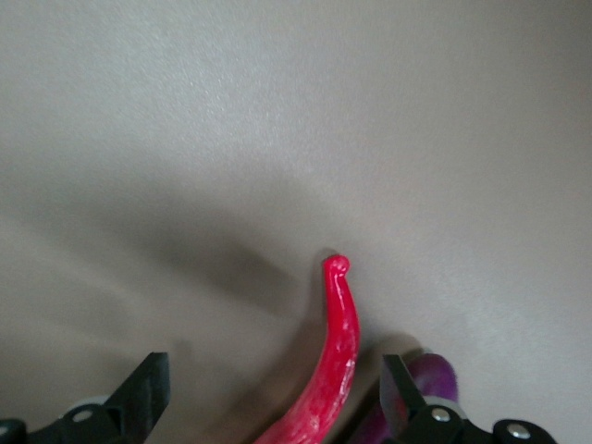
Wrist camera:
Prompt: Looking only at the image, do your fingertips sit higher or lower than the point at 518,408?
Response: higher

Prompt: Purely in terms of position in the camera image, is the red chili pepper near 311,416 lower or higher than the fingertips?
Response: lower

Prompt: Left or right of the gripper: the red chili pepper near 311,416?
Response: right

